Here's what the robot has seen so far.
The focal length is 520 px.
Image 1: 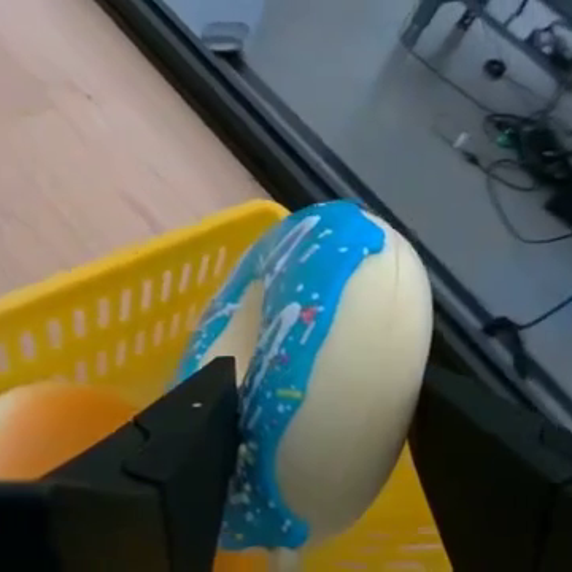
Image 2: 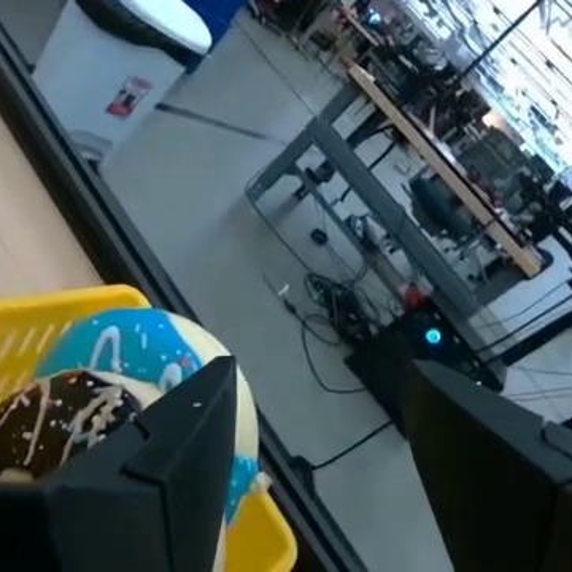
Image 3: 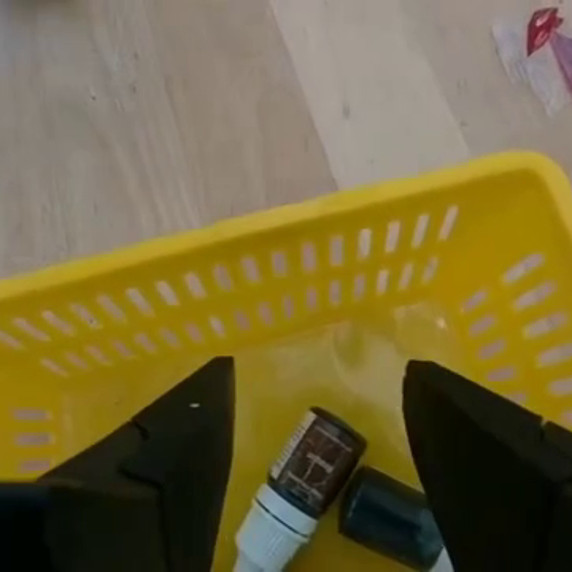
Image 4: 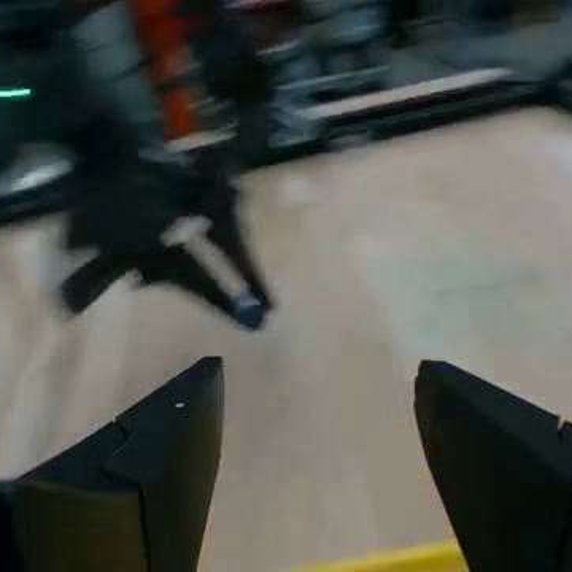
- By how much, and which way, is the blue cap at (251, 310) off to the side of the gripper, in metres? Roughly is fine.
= left by 0.02
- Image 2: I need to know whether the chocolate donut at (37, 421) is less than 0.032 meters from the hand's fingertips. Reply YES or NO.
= NO
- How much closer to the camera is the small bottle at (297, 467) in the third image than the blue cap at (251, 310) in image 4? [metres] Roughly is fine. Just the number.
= 0.20
